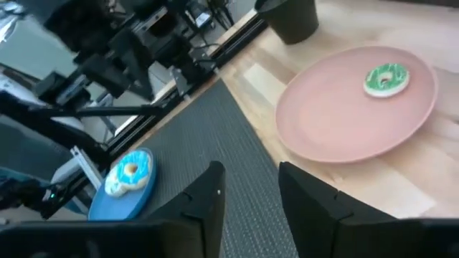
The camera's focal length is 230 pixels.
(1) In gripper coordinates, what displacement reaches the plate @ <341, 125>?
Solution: Move 13.7 cm right, 4.5 cm down and 19.5 cm forward.
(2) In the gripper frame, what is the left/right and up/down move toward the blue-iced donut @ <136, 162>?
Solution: Shift 21.3 cm left and 18.3 cm down.
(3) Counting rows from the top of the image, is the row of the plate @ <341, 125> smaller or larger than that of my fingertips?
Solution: The row number is smaller for the plate @ <341, 125>.
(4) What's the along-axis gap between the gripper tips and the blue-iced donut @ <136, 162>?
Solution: 34.9 cm ahead.
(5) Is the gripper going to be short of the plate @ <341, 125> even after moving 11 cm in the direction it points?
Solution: Yes.
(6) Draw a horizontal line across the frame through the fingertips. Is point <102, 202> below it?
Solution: Yes.
